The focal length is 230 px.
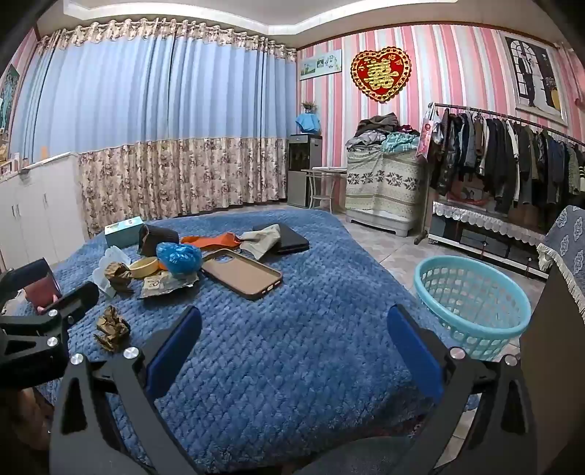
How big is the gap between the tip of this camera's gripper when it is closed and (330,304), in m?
0.177

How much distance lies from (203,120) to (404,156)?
7.517 feet

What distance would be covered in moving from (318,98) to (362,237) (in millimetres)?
2239

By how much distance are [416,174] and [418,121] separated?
75.5cm

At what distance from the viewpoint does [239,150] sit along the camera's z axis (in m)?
2.772

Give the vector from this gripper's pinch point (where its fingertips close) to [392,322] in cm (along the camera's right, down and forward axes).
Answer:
(4.8, 0.4, -3.0)

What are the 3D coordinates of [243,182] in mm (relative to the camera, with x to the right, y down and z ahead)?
(-690, -787, 2975)

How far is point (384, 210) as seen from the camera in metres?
2.145

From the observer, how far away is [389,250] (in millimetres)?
1745

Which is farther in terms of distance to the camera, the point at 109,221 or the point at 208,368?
the point at 109,221

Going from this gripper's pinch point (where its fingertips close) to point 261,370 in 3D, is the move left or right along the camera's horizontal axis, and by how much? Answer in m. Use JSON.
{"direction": "left", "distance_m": 0.032}

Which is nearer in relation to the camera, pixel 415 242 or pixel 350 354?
pixel 350 354

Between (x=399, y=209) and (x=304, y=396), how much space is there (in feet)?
7.142

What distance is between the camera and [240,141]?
2730 mm

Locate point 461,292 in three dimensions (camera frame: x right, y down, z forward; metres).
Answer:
(0.382, 0.120, 0.399)

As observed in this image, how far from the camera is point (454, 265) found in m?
0.400

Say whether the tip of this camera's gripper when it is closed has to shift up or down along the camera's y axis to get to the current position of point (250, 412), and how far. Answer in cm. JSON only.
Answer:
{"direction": "down", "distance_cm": 11.1}

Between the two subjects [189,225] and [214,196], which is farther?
[214,196]

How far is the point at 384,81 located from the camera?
209.3 cm

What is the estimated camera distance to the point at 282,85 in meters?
2.843

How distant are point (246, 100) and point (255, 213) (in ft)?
8.797

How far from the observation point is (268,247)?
1.311 feet

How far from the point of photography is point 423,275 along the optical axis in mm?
380

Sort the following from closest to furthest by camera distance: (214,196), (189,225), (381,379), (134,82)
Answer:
(381,379) → (189,225) → (134,82) → (214,196)

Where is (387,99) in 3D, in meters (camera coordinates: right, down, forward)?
(1.137, -1.696, 2.163)

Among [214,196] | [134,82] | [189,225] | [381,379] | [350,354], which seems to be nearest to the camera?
[381,379]

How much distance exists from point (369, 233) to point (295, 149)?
170.1 centimetres
